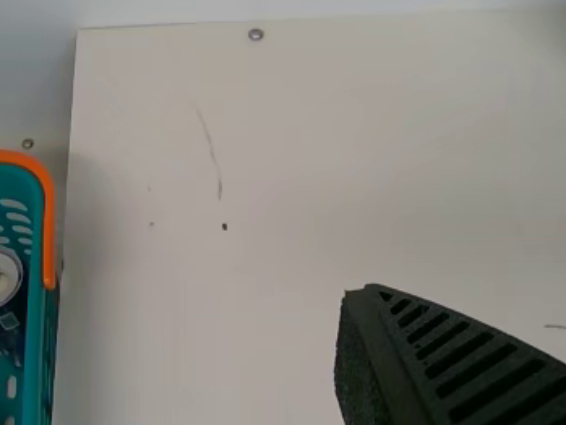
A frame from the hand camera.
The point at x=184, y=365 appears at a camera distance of 17.5 inches.
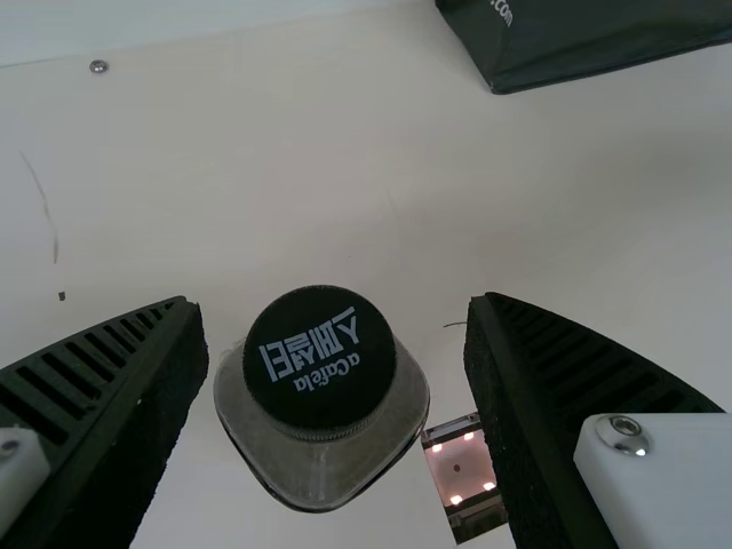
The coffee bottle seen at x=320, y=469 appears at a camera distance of 5.0 inches.
